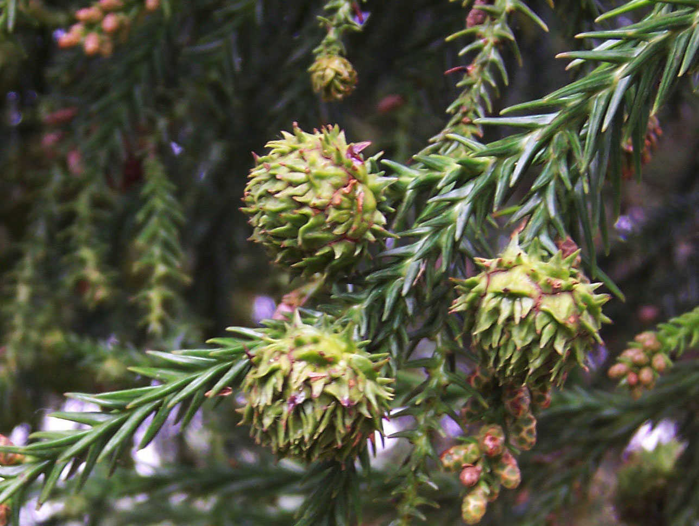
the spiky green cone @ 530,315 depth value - 12.2 centimetres
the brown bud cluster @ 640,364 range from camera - 15.2 centimetres
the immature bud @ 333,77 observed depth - 15.0 centimetres
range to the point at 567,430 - 19.4 centimetres
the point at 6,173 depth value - 22.1 centimetres
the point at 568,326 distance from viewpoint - 12.1 centimetres
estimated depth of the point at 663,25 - 12.8 centimetres
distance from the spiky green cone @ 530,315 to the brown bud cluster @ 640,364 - 3.9 centimetres
